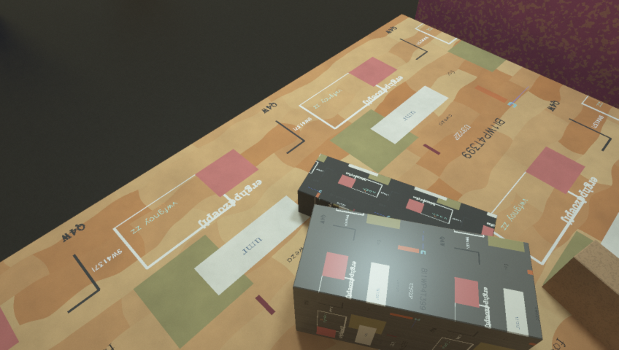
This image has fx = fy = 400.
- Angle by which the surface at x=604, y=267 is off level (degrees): 0
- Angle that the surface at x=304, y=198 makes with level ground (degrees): 90
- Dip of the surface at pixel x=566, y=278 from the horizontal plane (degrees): 90
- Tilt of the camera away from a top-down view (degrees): 40
